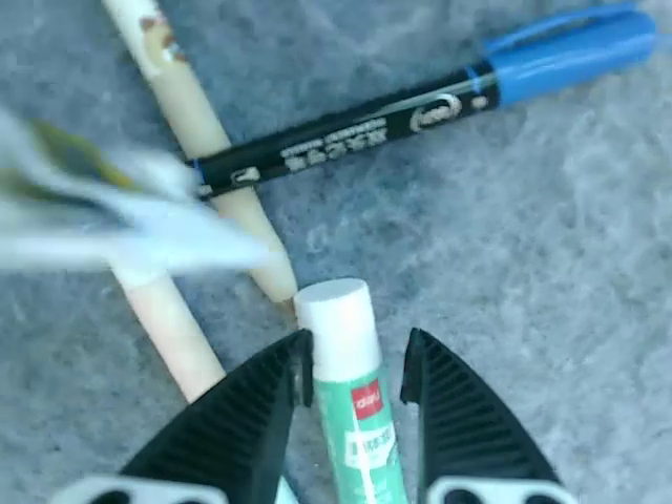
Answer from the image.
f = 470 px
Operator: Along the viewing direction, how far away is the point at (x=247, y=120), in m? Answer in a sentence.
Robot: Along the camera's viewing axis, the point at (x=247, y=120) is 0.123 m out.
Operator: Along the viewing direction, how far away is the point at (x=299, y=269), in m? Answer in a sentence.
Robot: Along the camera's viewing axis, the point at (x=299, y=269) is 0.132 m out.
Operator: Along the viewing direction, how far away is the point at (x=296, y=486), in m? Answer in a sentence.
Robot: Along the camera's viewing axis, the point at (x=296, y=486) is 0.149 m out.
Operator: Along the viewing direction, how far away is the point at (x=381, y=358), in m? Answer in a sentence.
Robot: Along the camera's viewing axis, the point at (x=381, y=358) is 0.127 m out.
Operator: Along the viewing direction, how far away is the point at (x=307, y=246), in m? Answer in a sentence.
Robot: Along the camera's viewing axis, the point at (x=307, y=246) is 0.131 m out.
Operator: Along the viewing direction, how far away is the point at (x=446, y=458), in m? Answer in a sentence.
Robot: Along the camera's viewing axis, the point at (x=446, y=458) is 0.083 m out.
